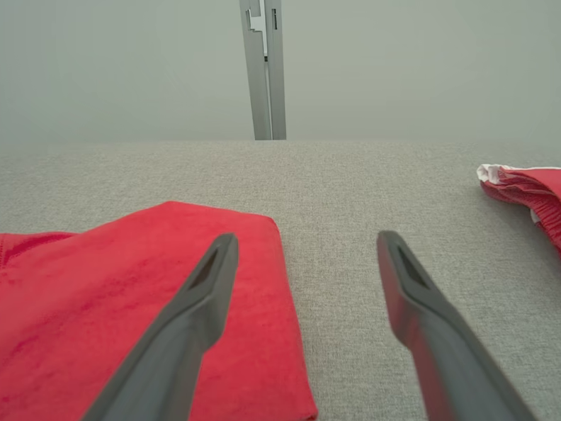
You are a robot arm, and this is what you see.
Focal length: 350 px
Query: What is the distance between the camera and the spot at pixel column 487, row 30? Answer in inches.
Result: 23.6 inches
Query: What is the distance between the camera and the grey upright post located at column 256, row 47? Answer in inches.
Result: 25.7 inches
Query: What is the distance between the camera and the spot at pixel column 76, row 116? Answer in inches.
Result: 29.8 inches
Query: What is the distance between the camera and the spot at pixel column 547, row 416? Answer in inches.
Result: 6.6 inches
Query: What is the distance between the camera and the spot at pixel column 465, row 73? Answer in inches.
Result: 25.3 inches
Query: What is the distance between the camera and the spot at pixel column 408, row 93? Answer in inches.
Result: 26.5 inches
